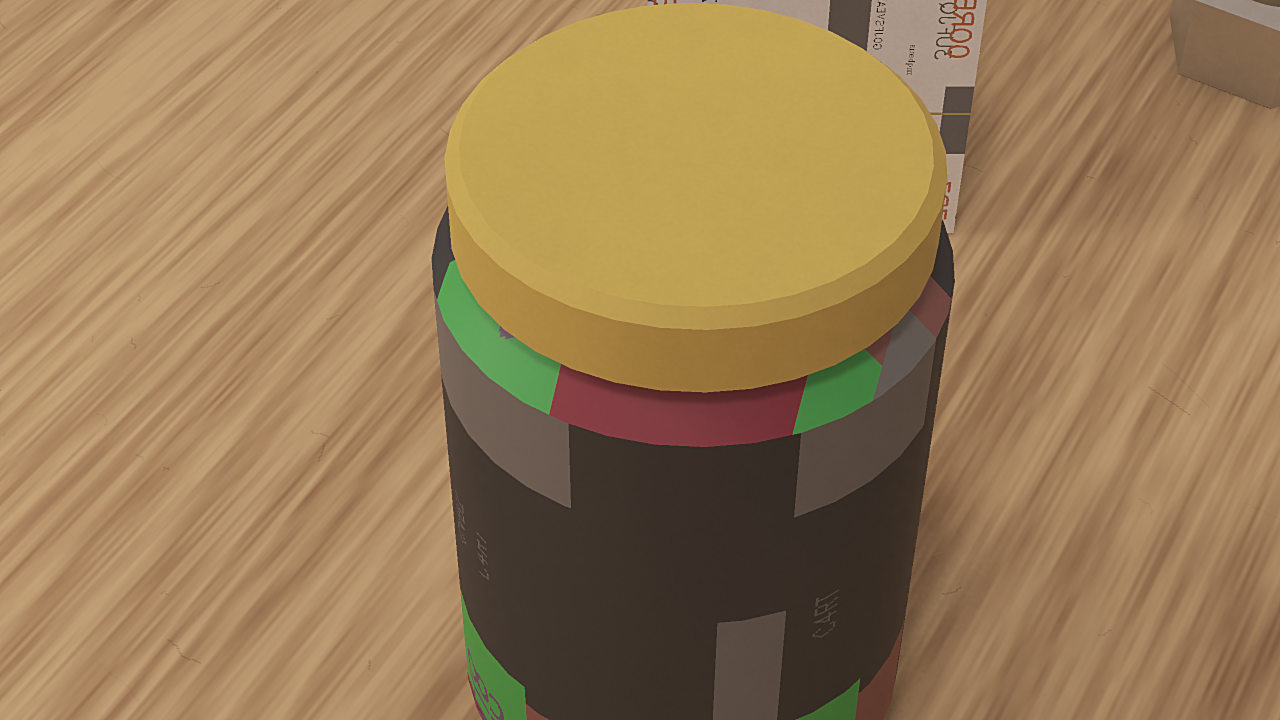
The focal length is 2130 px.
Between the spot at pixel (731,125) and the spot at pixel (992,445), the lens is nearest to the spot at pixel (731,125).
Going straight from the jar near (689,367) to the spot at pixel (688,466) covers 0.015 metres.
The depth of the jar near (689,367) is 0.266 metres.
